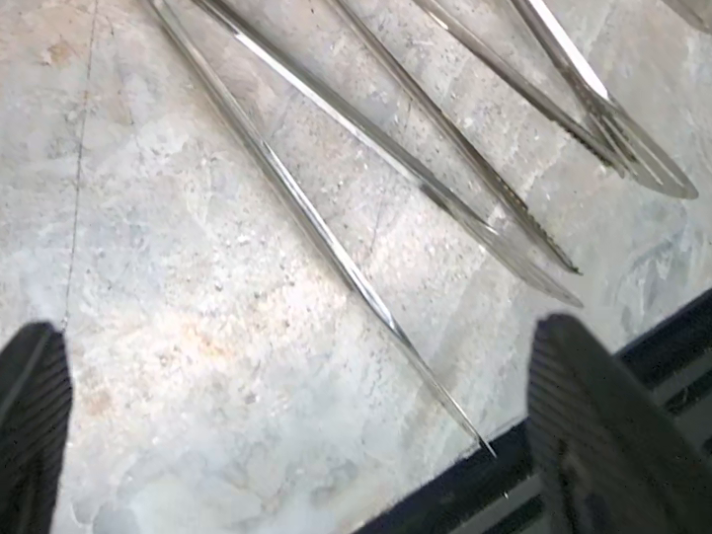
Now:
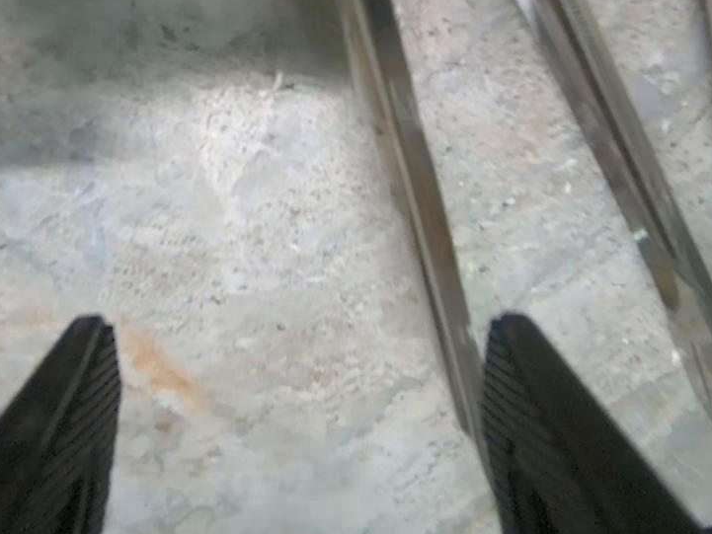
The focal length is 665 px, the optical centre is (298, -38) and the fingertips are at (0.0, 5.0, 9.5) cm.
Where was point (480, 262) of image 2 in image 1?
[342, 222]
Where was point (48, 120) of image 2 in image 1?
[116, 212]
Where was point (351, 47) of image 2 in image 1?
[234, 131]
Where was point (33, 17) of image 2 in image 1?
[99, 164]
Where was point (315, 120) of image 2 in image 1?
[231, 172]
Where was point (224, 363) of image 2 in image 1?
[236, 329]
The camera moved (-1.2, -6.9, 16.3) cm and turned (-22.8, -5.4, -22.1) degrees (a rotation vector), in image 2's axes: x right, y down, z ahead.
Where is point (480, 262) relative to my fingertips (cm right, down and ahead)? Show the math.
Same point in image 1: (342, 222)
Lens distortion: small
Corrected for the turn = (342, 222) rotated by (22.8, 5.4, 22.1) degrees = (353, -39)
Disparity in y = -39 - 262 = -301 px
Pixels from centre = -39 - (-38) = -1 px
Depth = (focal length * move down - pixels from centre * move ahead) / disparity = (665 * (-6.9) - (-1) * 16.3) / (-301) = (-4588.5 - (-16.3)) / (-301) = -4572.2 / (-301) = 15.2 cm
Right of the camera ~ 4.2 cm
Down from the camera ~ 6.4 cm
Offset = (right, down, depth) - fingertips = (4.2, 6.4, 15.2) - (0.0, 5.0, 9.5) = (4.2, 1.4, 5.7) cm
Between the fingers? no
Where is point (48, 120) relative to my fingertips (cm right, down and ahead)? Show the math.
Same point in image 1: (116, 212)
Lens distortion: small, but non-square pixels can throw off triangulation
Estimated depth ~ 11.6 cm
Right of the camera ~ -4.3 cm
Down from the camera ~ 2.6 cm
Offset = (right, down, depth) - fingertips = (-4.3, 2.6, 11.6) - (0.0, 5.0, 9.5) = (-4.3, -2.4, 2.1) cm
Between the fingers? no
